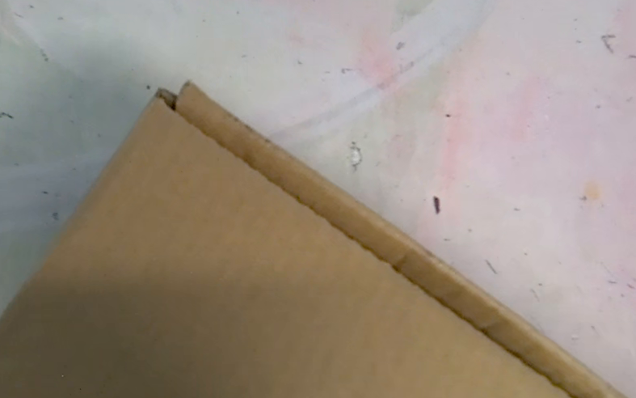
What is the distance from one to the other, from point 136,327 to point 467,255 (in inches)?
5.09

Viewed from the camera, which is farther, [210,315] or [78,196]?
[78,196]

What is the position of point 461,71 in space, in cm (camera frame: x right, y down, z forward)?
(4.6, -3.8, 21.9)

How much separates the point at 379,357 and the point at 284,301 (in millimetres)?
22

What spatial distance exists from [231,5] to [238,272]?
0.372 feet

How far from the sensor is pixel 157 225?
0.351 ft

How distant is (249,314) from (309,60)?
11.2 centimetres

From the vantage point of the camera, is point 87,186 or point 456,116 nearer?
point 87,186

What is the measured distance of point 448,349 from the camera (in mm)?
122

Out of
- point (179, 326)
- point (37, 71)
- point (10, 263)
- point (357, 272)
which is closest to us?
point (179, 326)

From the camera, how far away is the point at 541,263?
0.207 metres

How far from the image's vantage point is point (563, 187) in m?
0.220

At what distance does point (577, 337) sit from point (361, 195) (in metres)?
0.085

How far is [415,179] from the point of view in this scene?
0.654ft

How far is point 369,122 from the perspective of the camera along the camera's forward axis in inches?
7.86

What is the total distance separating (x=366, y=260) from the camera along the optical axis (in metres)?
0.124

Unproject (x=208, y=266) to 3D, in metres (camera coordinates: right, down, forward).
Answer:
(-0.022, 0.013, 0.107)

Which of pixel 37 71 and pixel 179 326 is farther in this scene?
pixel 37 71

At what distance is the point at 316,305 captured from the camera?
113 millimetres

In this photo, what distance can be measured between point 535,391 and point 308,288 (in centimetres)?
5.4

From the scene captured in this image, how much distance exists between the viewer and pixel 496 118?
0.218 metres

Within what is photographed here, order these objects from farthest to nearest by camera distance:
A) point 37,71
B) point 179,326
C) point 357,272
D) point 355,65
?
point 355,65, point 37,71, point 357,272, point 179,326

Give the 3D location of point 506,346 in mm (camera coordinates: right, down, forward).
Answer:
(42, 34, 139)
